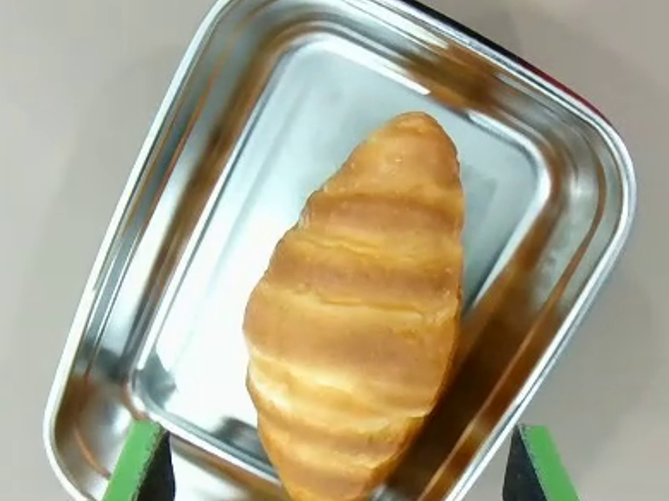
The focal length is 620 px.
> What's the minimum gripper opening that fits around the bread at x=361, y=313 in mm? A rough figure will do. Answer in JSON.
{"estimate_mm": 66}
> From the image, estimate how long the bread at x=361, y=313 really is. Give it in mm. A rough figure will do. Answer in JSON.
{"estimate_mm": 121}
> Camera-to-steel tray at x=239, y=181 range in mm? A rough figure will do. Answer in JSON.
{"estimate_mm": 211}
